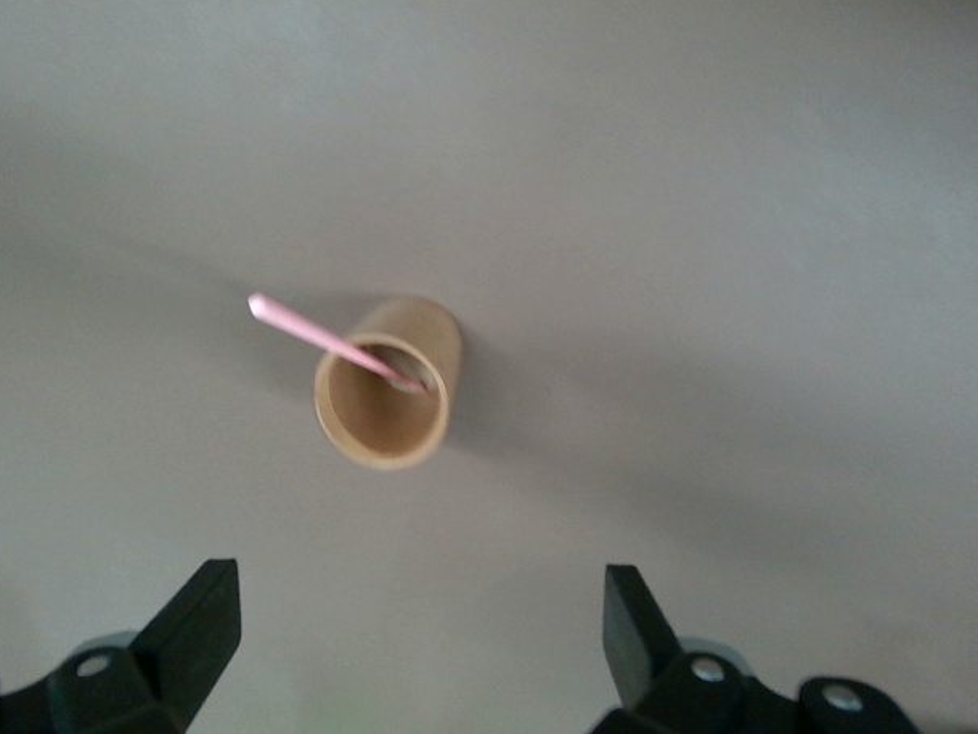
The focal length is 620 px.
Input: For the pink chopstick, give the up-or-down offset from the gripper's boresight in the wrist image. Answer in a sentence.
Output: For the arm to point straight at the pink chopstick, its up/down shift in the gripper's own frame is 6.5 cm up.
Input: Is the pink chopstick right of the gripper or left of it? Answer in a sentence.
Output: In the photo, the pink chopstick is found to the left of the gripper.
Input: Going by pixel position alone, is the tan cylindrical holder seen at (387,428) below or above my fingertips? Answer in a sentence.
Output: In the image, the tan cylindrical holder seen at (387,428) is above the fingertips.
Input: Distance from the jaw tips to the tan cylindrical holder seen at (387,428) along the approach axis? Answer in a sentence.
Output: In the pointing direction, the distance still to close between the jaws and the tan cylindrical holder is 25.2 cm.
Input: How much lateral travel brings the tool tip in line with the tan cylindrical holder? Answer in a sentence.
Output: Laterally, the tan cylindrical holder lies away from the gripper tips by 4.0 cm to the left.
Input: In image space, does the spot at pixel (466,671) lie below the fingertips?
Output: Yes.
